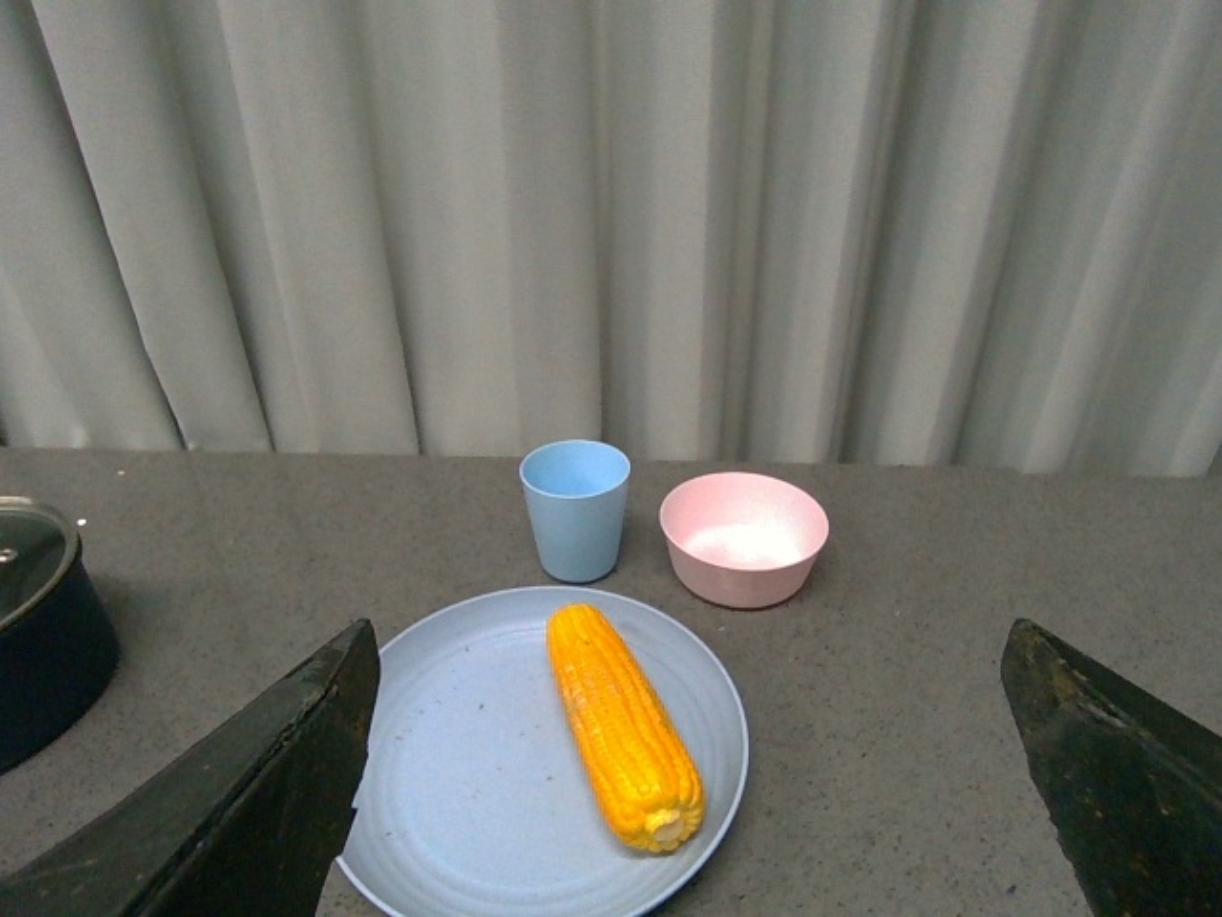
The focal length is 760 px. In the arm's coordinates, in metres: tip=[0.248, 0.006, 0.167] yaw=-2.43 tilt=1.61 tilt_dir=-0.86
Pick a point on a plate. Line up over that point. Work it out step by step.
Plate: at (478, 822)
Where the gripper would land: below the image
Offset right in the image ≈ -0.084 m
Offset up in the image ≈ 0.178 m
Image right, in the arm's axes = (cos(yaw), sin(yaw)) = (cos(-2.43), sin(-2.43)) = (-0.757, -0.653)
Image up, in the arm's axes = (-sin(yaw), cos(yaw)) = (0.653, -0.757)
Move = offset right · image right + offset up · image up = -0.084 · (-0.757, -0.653) + 0.178 · (0.653, -0.757) = (0.180, -0.080) m
Target = tip + move = (0.248, 0.006) + (0.180, -0.080) = (0.428, -0.074) m
Distance to move = √(0.180² + (-0.080)²) = 0.197 m
Lined up to begin with (within 0.02 m)? 0.197 ≥ 0.02, so no
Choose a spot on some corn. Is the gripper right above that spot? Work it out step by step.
Corn: at (642, 772)
Where the gripper would land: below the image
Offset right in the image ≈ -0.001 m
Offset up in the image ≈ 0.172 m
Image right, in the arm's axes = (cos(yaw), sin(yaw)) = (cos(-2.43), sin(-2.43)) = (-0.757, -0.653)
Image up, in the arm's axes = (-sin(yaw), cos(yaw)) = (0.653, -0.757)
Move = offset right · image right + offset up · image up = -0.001 · (-0.757, -0.653) + 0.172 · (0.653, -0.757) = (0.113, -0.130) m
Target = tip + move = (0.248, 0.006) + (0.113, -0.130) = (0.361, -0.124) m
Distance to move = √(0.113² + (-0.130)²) = 0.172 m
Lined up (within 0.02 m)? 0.172 ≥ 0.02, so no
